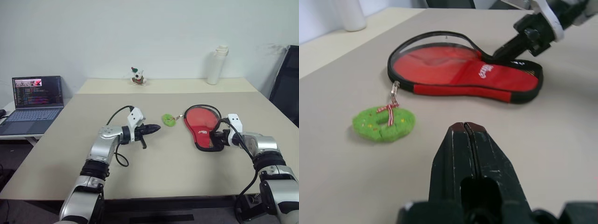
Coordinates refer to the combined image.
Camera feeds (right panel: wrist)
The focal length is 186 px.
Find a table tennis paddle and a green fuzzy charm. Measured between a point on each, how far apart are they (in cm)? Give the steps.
Table tennis paddle: pixel (434, 63), depth ≈ 33.0 cm
Green fuzzy charm: pixel (383, 124), depth ≈ 23.1 cm
Difference across the image ≈ 11.7 cm
Depth difference = 33.0 - 23.1 = 9.9 cm
Total distance = √(difference across the image² + depth difference²) = √(11.7² + 9.9²) = 15.3 cm
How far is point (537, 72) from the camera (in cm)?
27.6
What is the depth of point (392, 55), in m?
0.35
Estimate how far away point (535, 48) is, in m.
0.27
